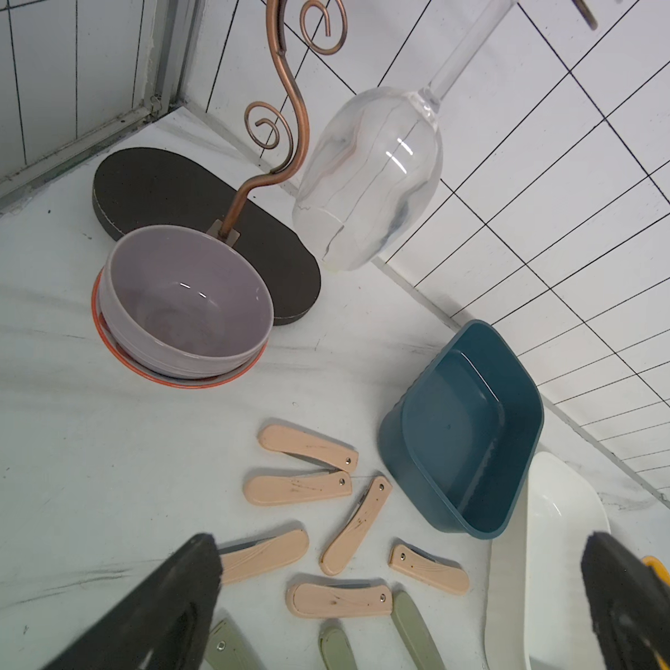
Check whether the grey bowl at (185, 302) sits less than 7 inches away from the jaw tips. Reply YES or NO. NO
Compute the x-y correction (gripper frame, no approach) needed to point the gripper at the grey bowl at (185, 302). 6.7 inches left, then 1.1 inches down
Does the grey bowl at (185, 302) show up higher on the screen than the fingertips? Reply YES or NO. YES
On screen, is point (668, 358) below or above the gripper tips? above
